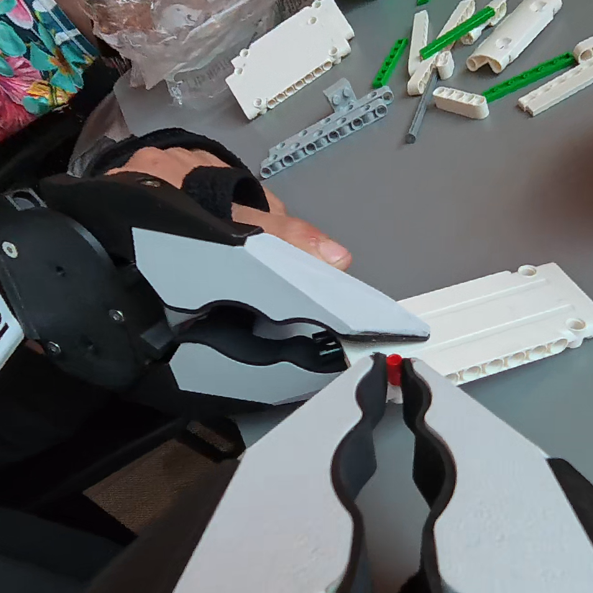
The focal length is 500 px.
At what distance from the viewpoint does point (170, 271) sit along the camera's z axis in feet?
0.610

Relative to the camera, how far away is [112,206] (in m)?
0.187

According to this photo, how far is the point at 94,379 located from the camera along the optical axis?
224 mm

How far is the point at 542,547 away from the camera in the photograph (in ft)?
0.209

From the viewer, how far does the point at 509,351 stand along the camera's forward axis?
155 millimetres

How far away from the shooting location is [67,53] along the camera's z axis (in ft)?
2.484

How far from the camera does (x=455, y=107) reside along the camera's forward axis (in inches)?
11.51

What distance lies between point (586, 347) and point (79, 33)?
2.419ft

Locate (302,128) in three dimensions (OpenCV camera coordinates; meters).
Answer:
(0.010, -0.104, 0.374)

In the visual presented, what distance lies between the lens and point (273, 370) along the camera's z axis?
187 millimetres

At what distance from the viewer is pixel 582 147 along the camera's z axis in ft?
0.743

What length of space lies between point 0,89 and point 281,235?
69.5 cm

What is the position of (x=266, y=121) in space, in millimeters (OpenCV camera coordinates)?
(-14, -115, 407)

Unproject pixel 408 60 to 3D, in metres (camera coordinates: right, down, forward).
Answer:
(0.078, -0.146, 0.363)
